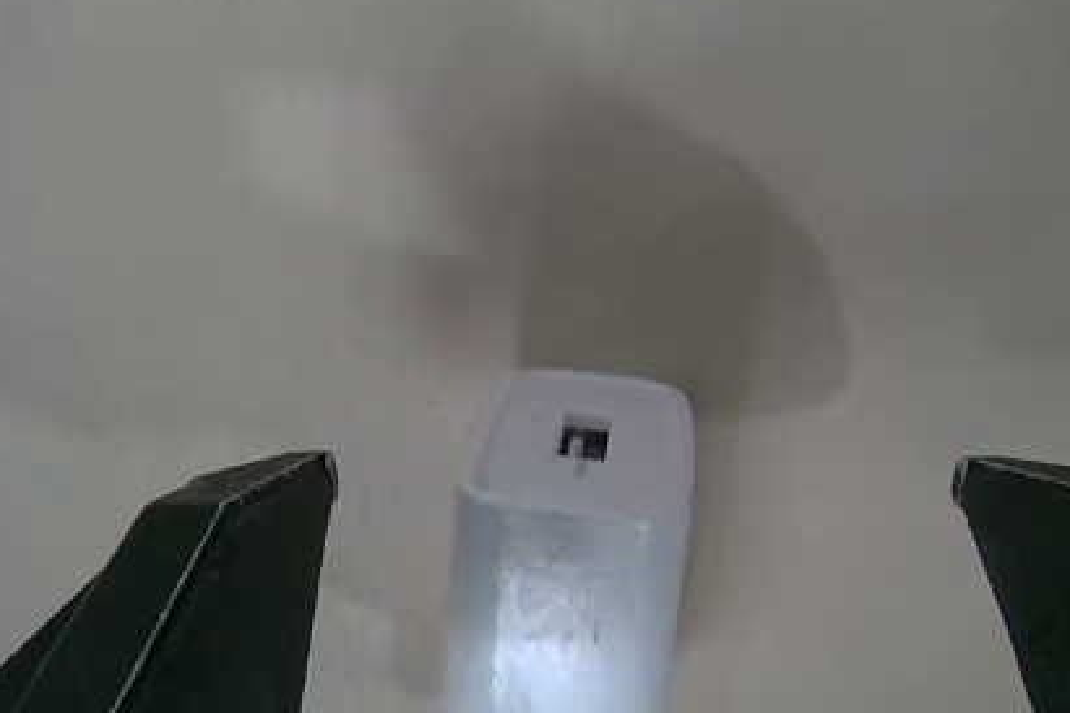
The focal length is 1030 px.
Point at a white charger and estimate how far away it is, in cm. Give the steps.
Location: (561, 638)
Edge pixels: (449, 622), (673, 650)
Size in the image = sqrt((673 - 449)**2 + (650 - 622)**2) = 226 px
Actual size ~ 2.4 cm
Depth = focal length * actual size / size in the image = 1030 * 2.4 / 226 = 10.9 cm
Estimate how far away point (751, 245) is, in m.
0.118
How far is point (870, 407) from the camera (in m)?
0.123
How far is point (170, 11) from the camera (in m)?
0.113
